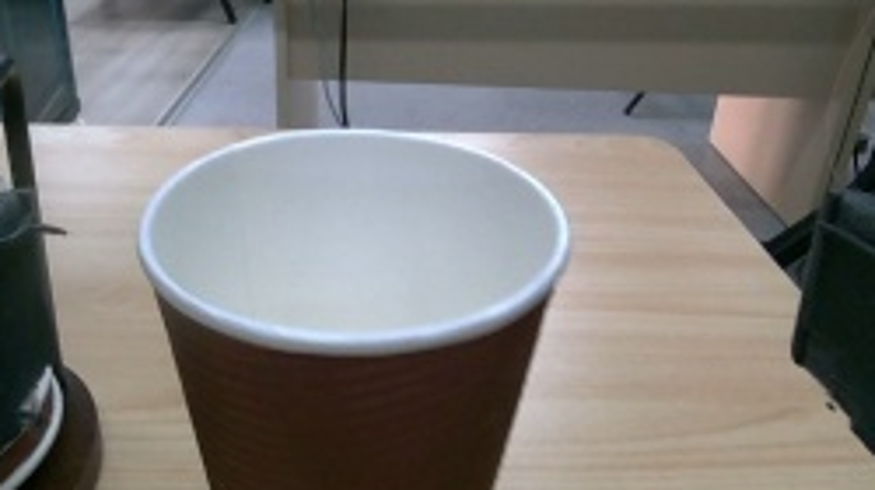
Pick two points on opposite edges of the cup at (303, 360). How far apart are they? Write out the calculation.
True size ≈ 6.6 cm
Edges: (176, 360), (526, 360)
Size in the image = 526 - 176 = 350 px
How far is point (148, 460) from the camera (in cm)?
23.8
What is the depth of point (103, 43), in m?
2.950
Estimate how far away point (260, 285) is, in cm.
19.8
